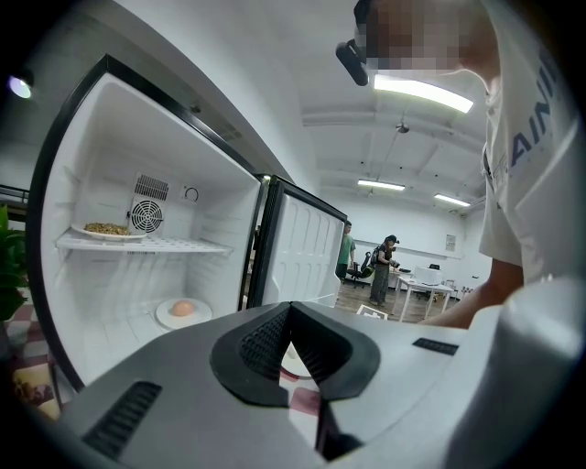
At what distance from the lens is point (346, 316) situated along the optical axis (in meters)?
0.074

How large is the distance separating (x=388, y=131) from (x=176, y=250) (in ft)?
11.111

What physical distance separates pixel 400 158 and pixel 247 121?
3.419 meters

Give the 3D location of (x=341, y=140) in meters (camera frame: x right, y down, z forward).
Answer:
(1.147, -2.103, 2.620)

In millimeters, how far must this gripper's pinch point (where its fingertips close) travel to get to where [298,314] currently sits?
22

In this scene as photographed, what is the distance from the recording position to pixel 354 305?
2.505 meters

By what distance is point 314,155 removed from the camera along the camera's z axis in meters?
3.260

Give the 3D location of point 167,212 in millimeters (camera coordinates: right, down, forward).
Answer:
(-337, -64, 307)

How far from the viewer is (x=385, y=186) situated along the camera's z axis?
117.49 inches

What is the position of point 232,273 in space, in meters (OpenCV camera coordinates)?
(-0.158, 0.106, 0.360)

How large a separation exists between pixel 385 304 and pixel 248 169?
3.714m

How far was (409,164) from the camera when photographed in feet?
8.394

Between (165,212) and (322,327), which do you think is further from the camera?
(165,212)

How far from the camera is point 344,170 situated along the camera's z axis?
365.9cm

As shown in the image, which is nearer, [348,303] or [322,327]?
[322,327]

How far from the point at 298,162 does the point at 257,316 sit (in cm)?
285.8

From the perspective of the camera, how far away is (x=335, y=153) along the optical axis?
3.091 meters

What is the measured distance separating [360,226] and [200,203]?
4.654 metres

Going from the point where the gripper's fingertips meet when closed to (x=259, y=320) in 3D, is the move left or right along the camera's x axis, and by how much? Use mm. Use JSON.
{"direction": "left", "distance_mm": 25}

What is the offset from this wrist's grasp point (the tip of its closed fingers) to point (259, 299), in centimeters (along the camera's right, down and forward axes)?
(-9.0, 12.5, 24.6)

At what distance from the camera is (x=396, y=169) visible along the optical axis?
9.648 ft

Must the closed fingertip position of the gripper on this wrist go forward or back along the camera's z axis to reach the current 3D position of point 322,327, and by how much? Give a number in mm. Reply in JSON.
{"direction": "back", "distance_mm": 44}

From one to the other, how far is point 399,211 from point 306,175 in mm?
3376

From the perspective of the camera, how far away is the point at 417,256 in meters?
3.451

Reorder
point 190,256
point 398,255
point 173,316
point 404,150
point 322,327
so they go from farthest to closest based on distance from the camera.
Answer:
point 398,255 > point 404,150 > point 190,256 > point 173,316 > point 322,327

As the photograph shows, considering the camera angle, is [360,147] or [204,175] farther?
[360,147]

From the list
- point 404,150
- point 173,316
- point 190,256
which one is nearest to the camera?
point 173,316
